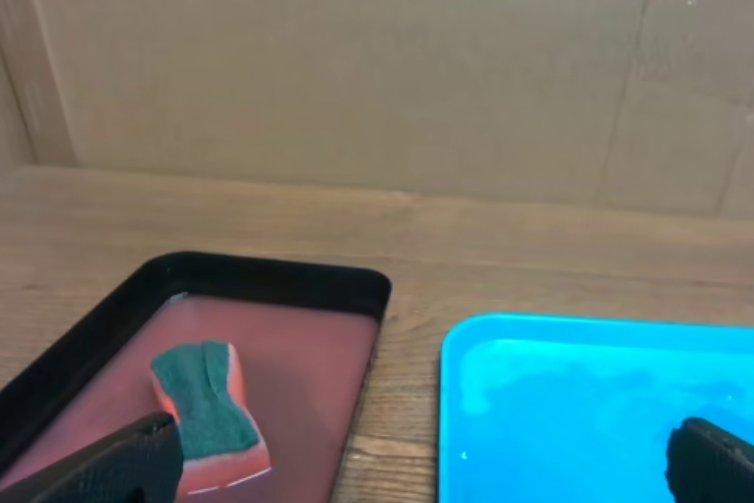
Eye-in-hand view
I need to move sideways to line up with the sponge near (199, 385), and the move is 13.0 centimeters left.
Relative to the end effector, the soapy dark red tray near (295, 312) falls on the left.
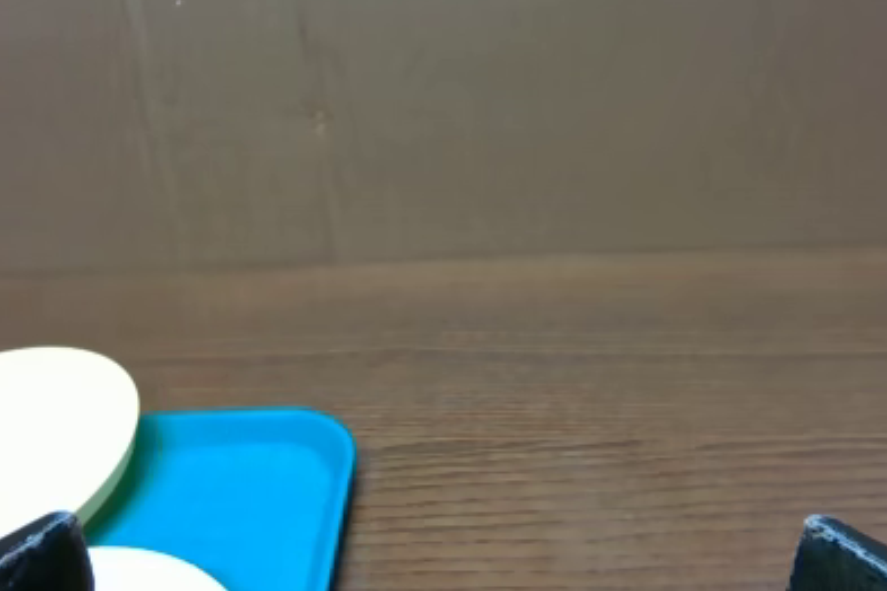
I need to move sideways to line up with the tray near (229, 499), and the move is 10.8 centimeters left.
